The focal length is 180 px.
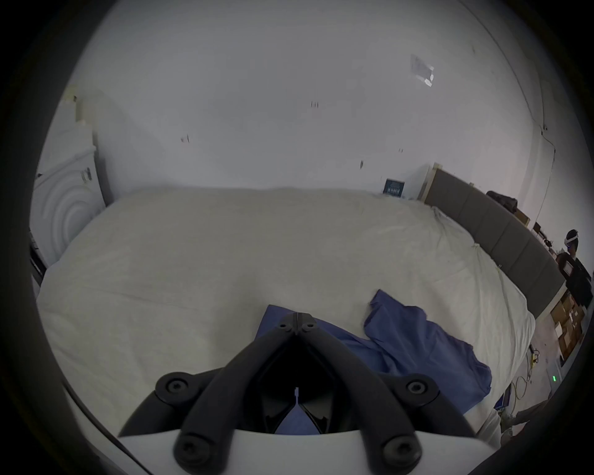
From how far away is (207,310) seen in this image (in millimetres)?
295

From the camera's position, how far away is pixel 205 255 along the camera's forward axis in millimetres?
415

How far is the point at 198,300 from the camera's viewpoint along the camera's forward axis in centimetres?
30.8

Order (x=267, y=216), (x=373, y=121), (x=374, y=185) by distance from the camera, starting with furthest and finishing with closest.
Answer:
(x=374, y=185)
(x=373, y=121)
(x=267, y=216)

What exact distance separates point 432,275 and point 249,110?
1.02m

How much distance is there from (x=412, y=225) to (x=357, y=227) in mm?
332

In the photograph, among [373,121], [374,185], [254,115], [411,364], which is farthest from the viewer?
[374,185]

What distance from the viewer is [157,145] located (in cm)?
64.5

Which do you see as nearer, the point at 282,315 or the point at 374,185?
the point at 282,315

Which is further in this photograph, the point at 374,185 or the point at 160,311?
the point at 374,185

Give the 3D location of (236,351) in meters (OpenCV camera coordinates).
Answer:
(-0.103, 0.192, 0.245)

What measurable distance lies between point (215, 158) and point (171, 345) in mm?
841

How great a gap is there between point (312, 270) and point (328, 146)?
72.1 cm

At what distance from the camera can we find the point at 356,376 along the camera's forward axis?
0.05 meters

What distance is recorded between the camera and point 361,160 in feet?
3.03

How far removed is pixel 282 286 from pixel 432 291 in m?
0.43

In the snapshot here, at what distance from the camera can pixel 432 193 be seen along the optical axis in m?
0.98

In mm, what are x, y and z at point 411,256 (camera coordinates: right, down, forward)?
(394, 63, 525)

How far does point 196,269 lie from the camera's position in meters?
0.37

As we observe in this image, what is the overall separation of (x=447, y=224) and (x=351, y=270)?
815 millimetres

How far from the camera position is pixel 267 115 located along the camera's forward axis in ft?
2.31

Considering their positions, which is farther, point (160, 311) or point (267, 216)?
point (267, 216)

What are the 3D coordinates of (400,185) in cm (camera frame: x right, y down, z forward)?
(72.0, -37.2, 106.2)
